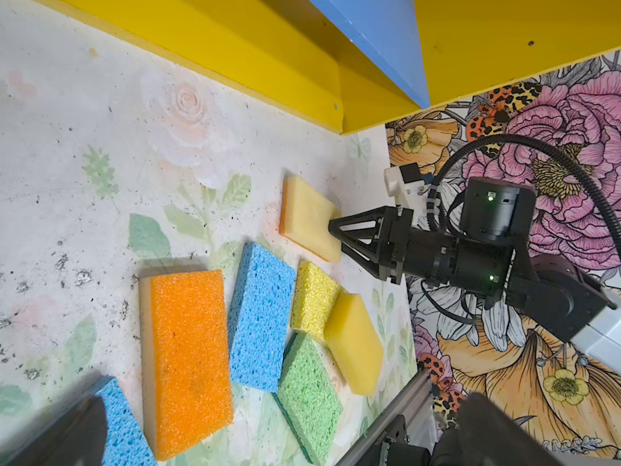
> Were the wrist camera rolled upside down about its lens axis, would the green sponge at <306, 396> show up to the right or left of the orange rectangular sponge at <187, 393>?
Left.
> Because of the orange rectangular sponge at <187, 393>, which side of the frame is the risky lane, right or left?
Left.
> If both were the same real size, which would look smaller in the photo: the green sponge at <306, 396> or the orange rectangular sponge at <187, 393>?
The green sponge.
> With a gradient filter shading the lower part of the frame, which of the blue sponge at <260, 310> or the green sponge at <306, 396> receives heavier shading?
The green sponge.
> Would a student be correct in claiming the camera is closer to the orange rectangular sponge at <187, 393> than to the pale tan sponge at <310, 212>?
Yes.
